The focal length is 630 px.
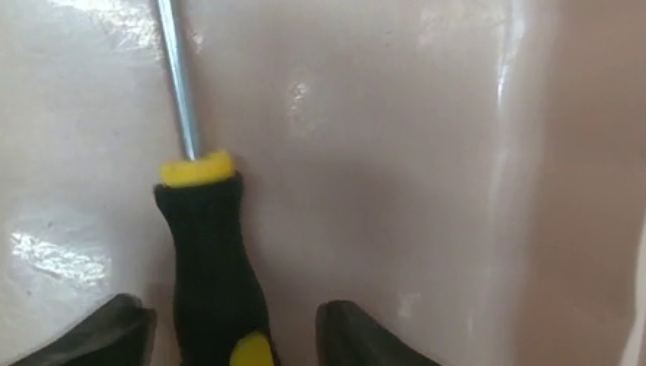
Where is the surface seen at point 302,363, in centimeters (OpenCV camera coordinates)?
(-0.5, 4.6, 15.7)

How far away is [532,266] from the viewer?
15.1 cm

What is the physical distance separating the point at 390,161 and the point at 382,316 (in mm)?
38

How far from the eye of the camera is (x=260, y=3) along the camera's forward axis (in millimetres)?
141

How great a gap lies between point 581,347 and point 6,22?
0.477 ft

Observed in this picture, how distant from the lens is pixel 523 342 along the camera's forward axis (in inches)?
6.04

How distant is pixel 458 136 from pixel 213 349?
74 millimetres

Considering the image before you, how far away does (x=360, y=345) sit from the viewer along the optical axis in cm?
10.6

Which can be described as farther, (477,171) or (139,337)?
(477,171)

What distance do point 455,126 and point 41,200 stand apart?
0.099 m

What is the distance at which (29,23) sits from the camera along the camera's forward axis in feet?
0.444

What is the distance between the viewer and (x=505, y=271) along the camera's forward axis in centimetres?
15.4

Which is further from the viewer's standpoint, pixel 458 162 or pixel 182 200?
pixel 458 162

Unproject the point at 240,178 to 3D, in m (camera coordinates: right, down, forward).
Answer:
(-0.019, -0.001, 0.141)

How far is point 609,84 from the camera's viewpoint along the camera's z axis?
13.7 cm

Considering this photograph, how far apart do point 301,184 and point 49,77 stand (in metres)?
0.063

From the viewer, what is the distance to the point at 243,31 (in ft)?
0.463

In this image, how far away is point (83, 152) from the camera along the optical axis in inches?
5.54

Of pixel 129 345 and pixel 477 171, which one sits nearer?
pixel 129 345

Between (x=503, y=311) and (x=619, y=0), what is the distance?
7.2 centimetres

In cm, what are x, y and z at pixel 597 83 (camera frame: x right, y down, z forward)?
(5.6, -2.0, 13.9)
